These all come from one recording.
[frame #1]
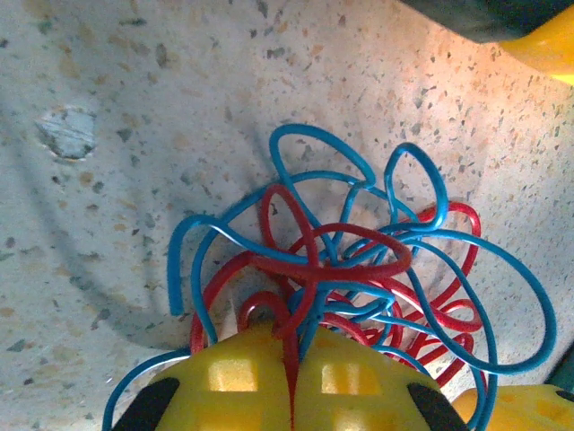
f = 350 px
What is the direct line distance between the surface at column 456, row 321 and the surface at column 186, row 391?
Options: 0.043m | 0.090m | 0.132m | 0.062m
0.090m
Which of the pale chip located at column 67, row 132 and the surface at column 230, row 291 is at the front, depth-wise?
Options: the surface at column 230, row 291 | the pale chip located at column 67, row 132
the pale chip located at column 67, row 132
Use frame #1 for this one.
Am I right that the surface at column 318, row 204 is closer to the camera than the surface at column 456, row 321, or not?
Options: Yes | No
Yes
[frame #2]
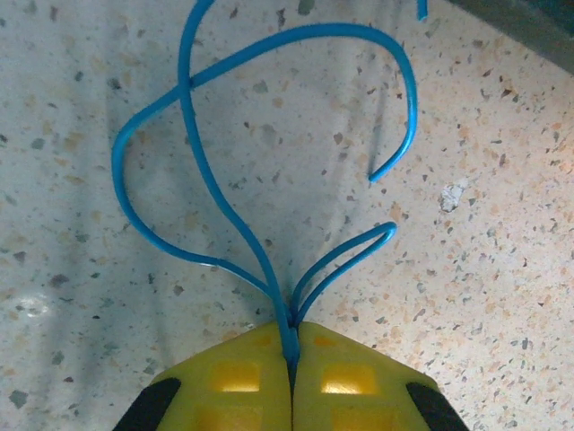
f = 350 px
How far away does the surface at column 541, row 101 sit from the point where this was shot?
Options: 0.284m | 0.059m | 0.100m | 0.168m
0.100m
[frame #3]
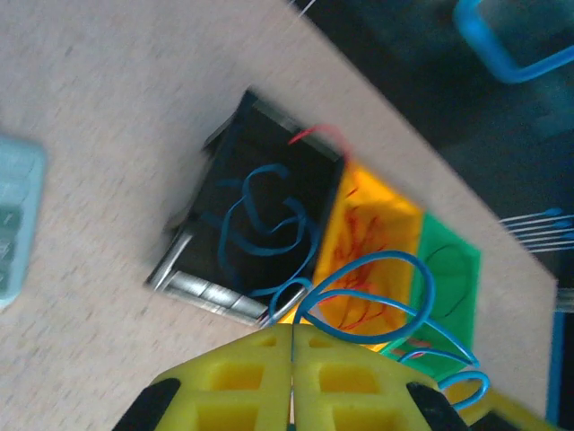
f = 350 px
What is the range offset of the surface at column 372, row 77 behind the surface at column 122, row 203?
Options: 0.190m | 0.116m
0.190m
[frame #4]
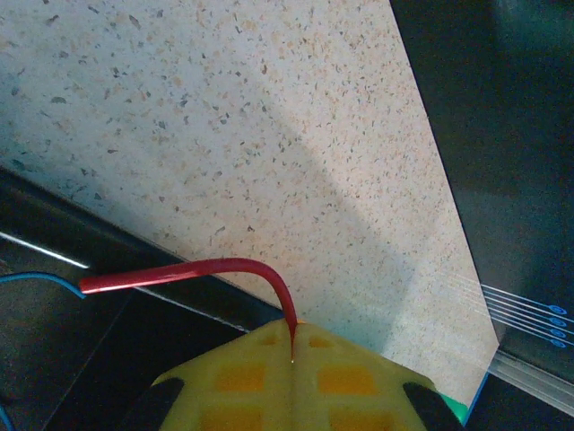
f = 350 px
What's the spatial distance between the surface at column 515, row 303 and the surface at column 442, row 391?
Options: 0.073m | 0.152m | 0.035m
0.152m
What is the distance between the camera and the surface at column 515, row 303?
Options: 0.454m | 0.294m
0.454m
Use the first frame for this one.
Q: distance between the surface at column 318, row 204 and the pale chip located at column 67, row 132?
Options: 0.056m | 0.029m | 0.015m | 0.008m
0.056m
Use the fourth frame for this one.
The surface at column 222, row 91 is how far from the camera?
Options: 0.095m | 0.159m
0.159m
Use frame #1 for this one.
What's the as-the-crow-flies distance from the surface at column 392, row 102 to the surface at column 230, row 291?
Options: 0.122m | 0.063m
0.063m
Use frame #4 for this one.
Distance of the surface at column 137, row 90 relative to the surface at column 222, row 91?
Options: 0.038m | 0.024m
0.038m
